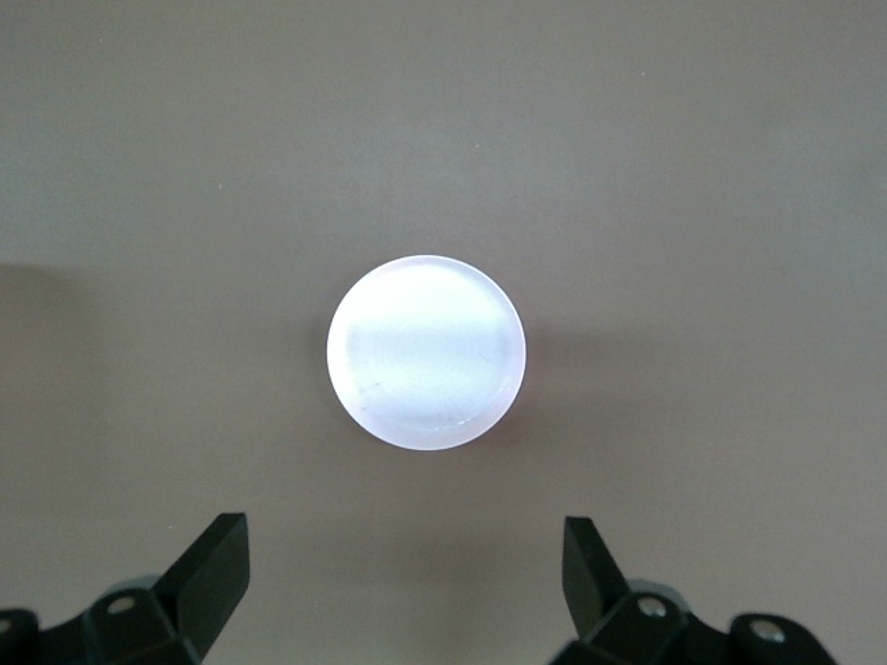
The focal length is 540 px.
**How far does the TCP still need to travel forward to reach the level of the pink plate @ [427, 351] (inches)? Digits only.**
14.1

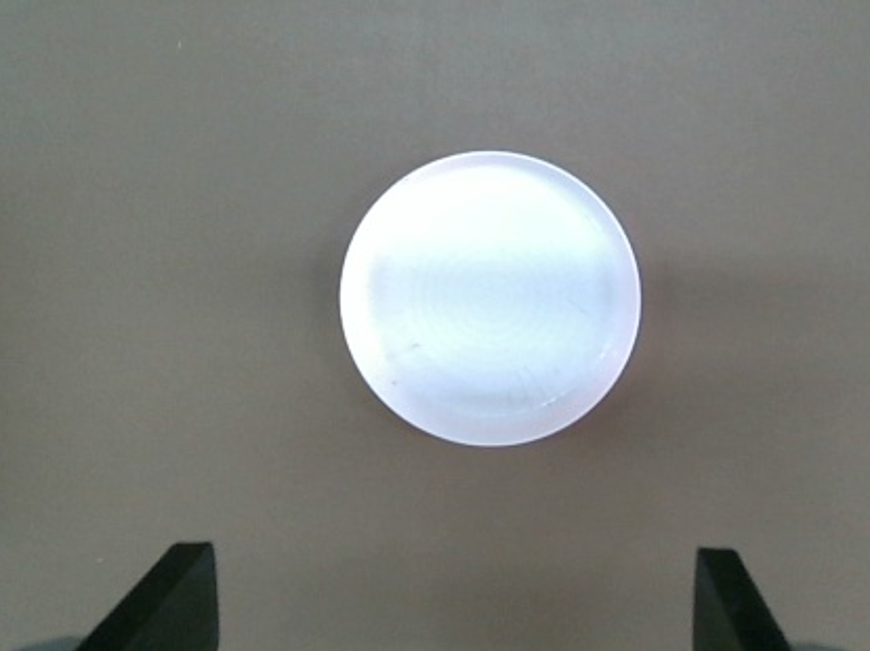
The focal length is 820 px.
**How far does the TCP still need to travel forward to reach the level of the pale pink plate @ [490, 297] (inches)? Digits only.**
14.1

